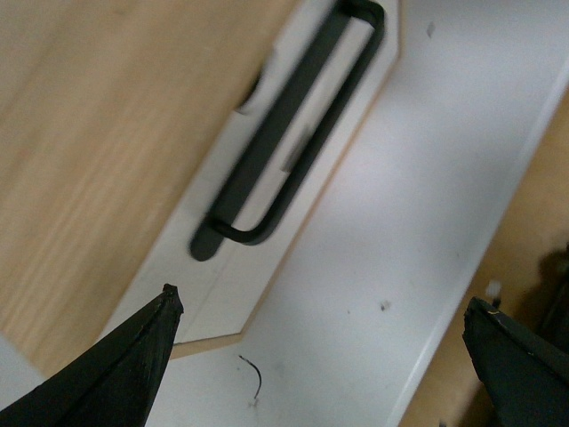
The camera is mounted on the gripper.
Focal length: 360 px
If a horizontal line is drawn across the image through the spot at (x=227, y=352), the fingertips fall above it.
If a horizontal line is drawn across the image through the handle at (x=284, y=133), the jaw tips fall below it.
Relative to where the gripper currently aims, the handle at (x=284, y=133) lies 0.8 centimetres to the left and 1.0 centimetres up.
